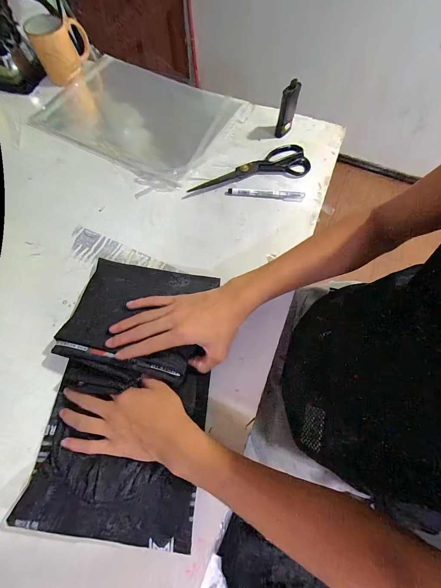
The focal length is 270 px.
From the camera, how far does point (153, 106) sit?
24.70 inches

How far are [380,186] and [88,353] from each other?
1957 mm

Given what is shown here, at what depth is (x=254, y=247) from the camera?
46.0 centimetres

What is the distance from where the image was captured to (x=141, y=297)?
37.0cm

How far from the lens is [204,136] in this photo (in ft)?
2.05

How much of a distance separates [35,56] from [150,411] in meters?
0.80

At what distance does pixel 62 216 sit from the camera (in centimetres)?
47.5

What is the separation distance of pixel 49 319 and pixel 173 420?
0.821 ft

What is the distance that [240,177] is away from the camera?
0.50 meters

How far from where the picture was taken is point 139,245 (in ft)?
1.51

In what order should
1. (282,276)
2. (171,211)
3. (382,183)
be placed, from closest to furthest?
(282,276), (171,211), (382,183)

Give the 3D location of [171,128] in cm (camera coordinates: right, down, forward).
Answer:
(-11.6, -39.0, 63.5)

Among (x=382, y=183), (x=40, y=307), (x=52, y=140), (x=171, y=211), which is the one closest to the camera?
(x=40, y=307)

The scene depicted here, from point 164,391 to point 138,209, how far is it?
13.08 inches

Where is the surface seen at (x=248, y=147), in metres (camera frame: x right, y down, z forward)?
(0.056, -0.300, 0.552)

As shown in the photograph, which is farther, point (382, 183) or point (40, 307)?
point (382, 183)

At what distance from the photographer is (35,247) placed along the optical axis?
45.5cm

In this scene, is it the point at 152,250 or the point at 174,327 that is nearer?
the point at 174,327

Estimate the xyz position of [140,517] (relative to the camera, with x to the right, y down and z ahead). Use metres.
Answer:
(-0.087, 0.243, 0.288)

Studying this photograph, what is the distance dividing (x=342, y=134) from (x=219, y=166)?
27.3 cm

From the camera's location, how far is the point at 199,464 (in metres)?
0.28

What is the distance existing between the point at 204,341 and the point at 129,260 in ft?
0.69
